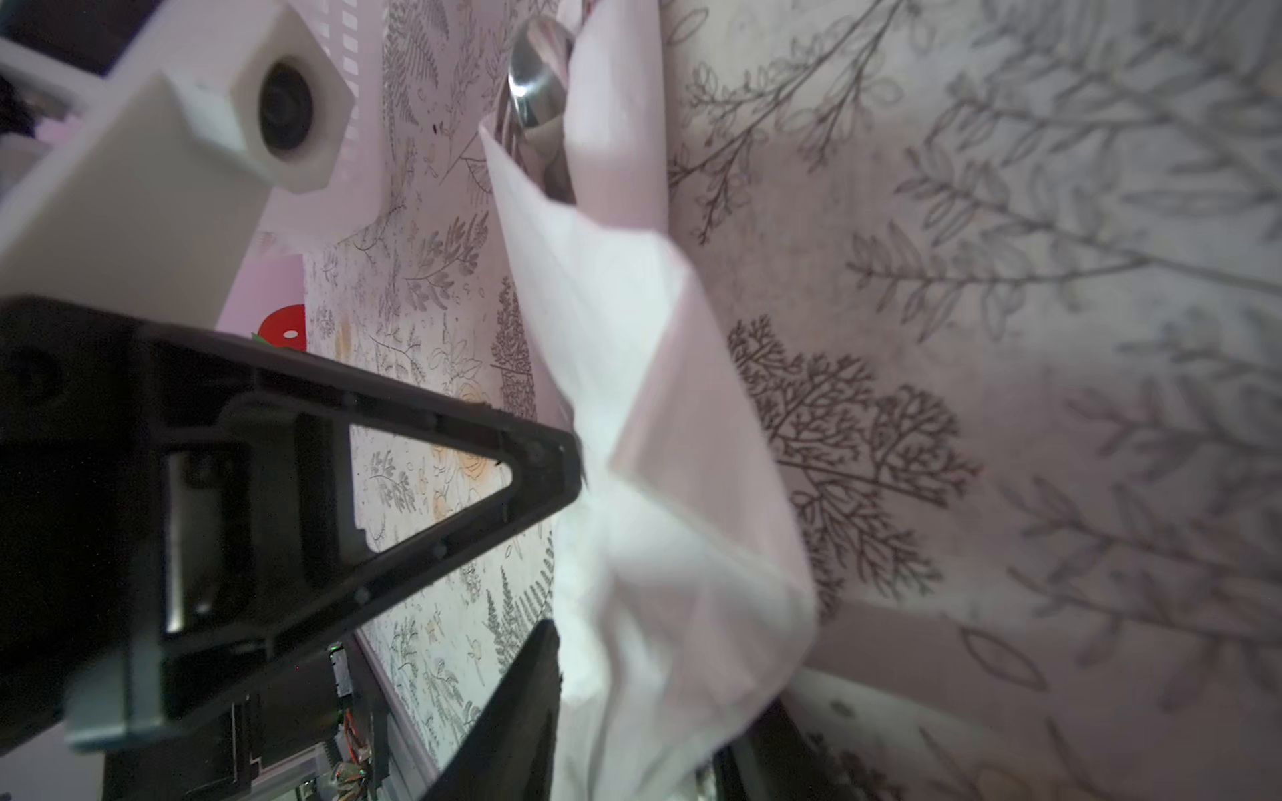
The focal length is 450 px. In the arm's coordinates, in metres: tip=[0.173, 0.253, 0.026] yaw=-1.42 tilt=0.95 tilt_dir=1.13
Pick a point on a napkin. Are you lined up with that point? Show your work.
Napkin: at (701, 671)
Going straight down, the gripper lands at: (681, 619)
Offset right in the image ≈ 0.017 m
Offset up in the image ≈ 0.001 m
Image right, in the arm's axes = (cos(yaw), sin(yaw)) = (cos(-1.42), sin(-1.42)) = (0.150, -0.989)
Image up, in the arm's axes = (-sin(yaw), cos(yaw)) = (0.989, 0.150)
Move = offset right × image right + offset up × image up = 0.017 × (0.150, -0.989) + 0.001 × (0.989, 0.150) = (0.004, -0.017) m
Target = tip + move = (0.173, 0.253) + (0.004, -0.017) = (0.177, 0.236) m
Length of the move = √(0.004² + (-0.017)²) = 0.017 m
Lined up (within 0.02 m)? 0.017 < 0.02, so yes
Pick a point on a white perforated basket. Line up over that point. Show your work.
White perforated basket: at (354, 40)
Going straight down, the gripper lands at: (681, 619)
Offset right in the image ≈ -0.204 m
Offset up in the image ≈ 0.225 m
Image right, in the arm's axes = (cos(yaw), sin(yaw)) = (cos(-1.42), sin(-1.42)) = (0.150, -0.989)
Image up, in the arm's axes = (-sin(yaw), cos(yaw)) = (0.989, 0.150)
Move = offset right × image right + offset up × image up = -0.204 × (0.150, -0.989) + 0.225 × (0.989, 0.150) = (0.192, 0.236) m
Target = tip + move = (0.173, 0.253) + (0.192, 0.236) = (0.365, 0.489) m
Length of the move = √(0.192² + 0.236²) = 0.304 m
Lined up before moving (within 0.02 m)? 0.304 ≥ 0.02, so no
